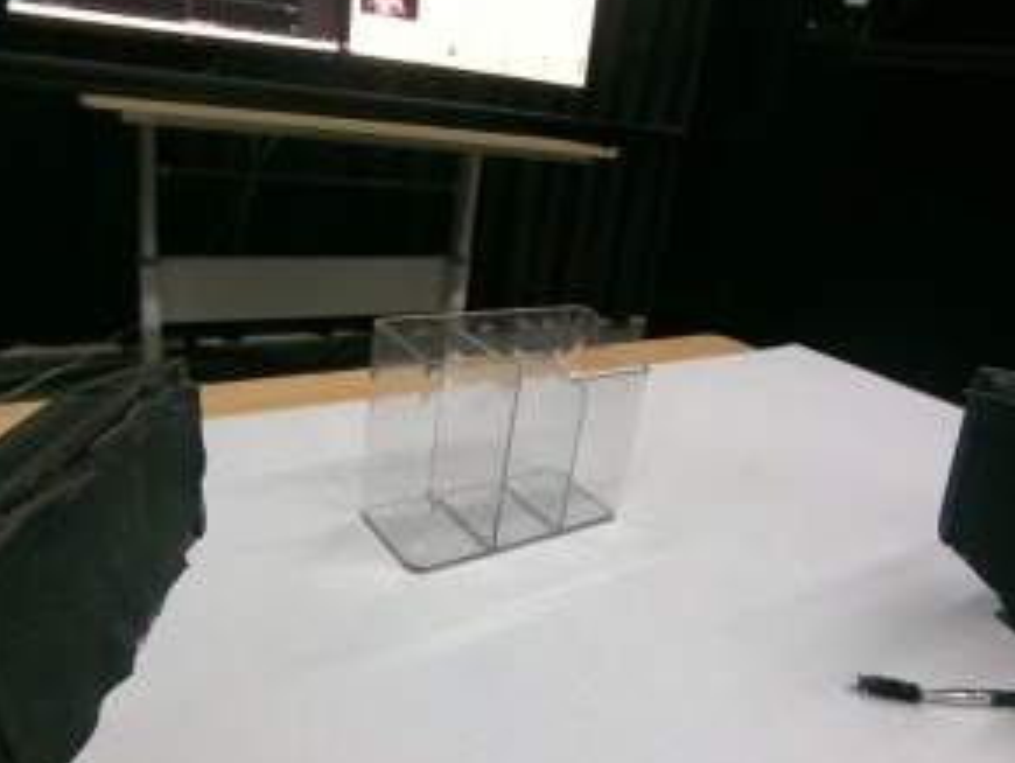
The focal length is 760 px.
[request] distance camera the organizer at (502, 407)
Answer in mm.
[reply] Depth: 333 millimeters.
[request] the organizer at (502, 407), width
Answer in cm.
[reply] It measures about 13.3 centimeters.
